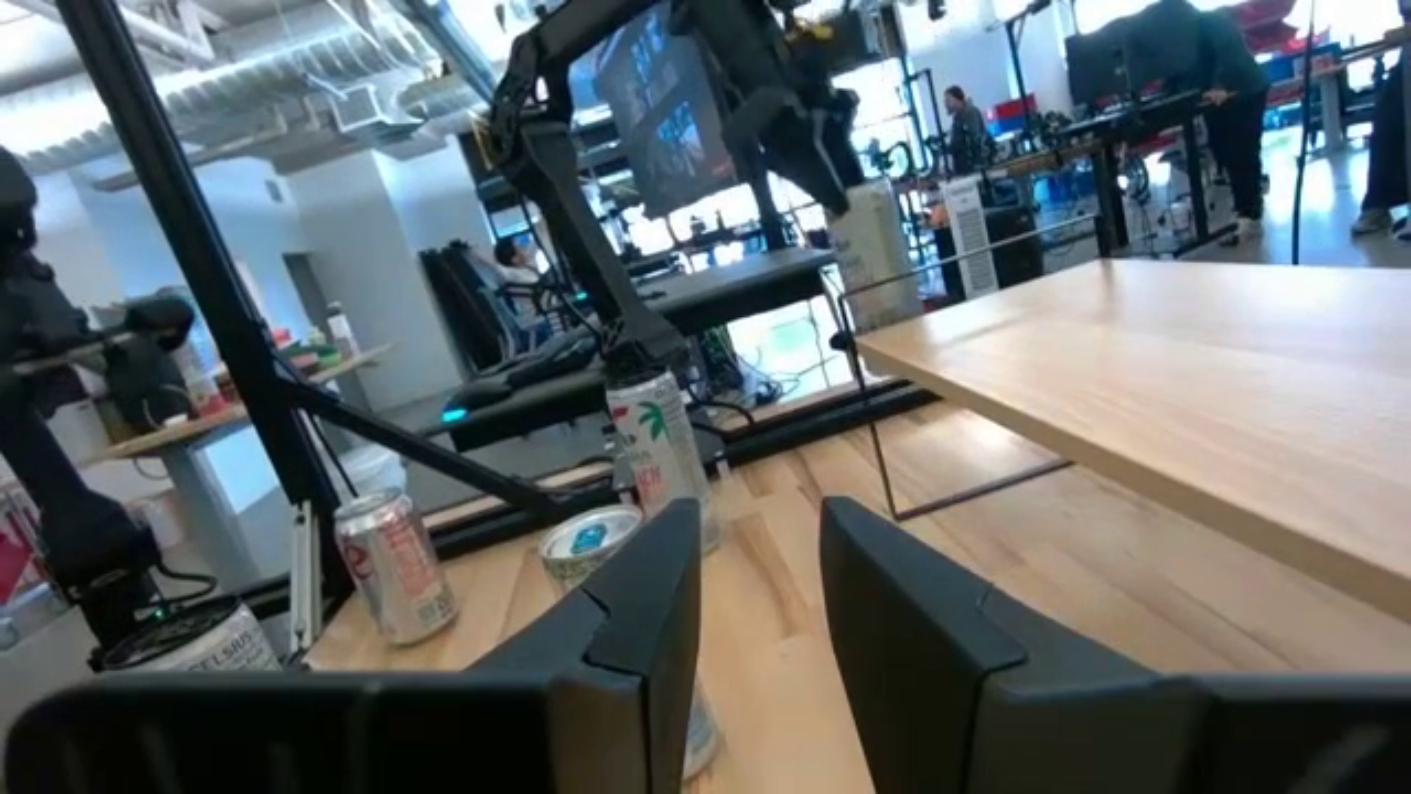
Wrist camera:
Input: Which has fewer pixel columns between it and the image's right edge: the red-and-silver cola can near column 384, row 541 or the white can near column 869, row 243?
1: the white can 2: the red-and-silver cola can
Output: 1
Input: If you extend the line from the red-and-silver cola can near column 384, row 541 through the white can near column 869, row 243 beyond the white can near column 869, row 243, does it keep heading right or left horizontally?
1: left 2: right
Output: 2
